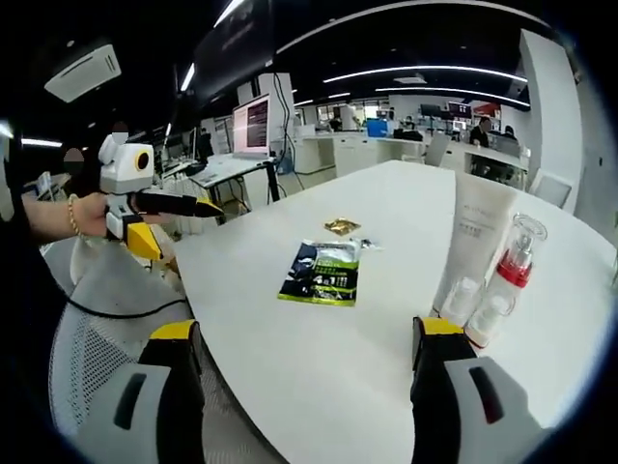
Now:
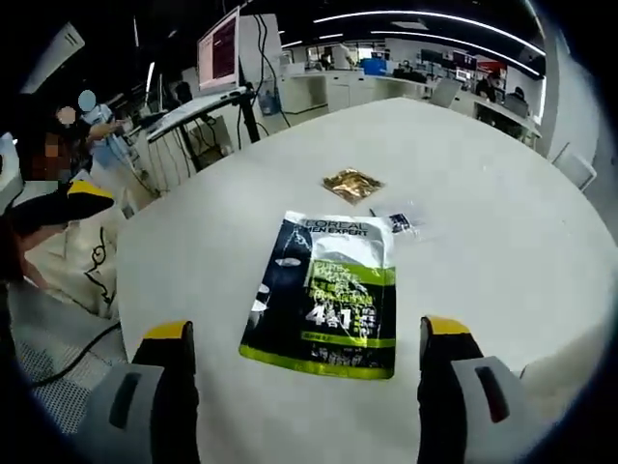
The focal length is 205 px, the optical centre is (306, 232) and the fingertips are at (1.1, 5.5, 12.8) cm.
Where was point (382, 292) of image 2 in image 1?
[351, 271]
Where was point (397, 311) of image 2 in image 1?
[358, 278]
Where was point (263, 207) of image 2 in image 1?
[288, 238]
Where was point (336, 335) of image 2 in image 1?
[327, 287]
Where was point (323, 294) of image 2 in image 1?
[322, 272]
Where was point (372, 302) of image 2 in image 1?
[346, 274]
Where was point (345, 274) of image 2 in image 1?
[333, 264]
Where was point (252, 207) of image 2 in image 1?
[282, 238]
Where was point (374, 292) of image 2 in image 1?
[347, 271]
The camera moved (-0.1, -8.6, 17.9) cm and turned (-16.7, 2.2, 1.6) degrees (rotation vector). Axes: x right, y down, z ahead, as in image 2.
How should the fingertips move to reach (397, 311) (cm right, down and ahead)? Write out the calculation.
In image 1: (358, 278)
Lens distortion: too large to triangulate
Depth by eye ~ 14.5 cm
Right of the camera ~ 7.4 cm
Down from the camera ~ 6.4 cm
From the fingertips = (right, down, depth) - fingertips = (7.4, 6.4, 14.5) - (1.1, 5.5, 12.8) = (6.3, 0.9, 1.7) cm
Would closing now pinch that exact spot? no
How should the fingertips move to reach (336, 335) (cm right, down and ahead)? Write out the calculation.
In image 1: (327, 287)
Lens distortion: too large to triangulate
Depth by eye ~ 13.8 cm
Right of the camera ~ 2.3 cm
Down from the camera ~ 7.7 cm
From the fingertips = (right, down, depth) - fingertips = (2.3, 7.7, 13.8) - (1.1, 5.5, 12.8) = (1.2, 2.2, 1.0) cm
Would closing now pinch that exact spot? no
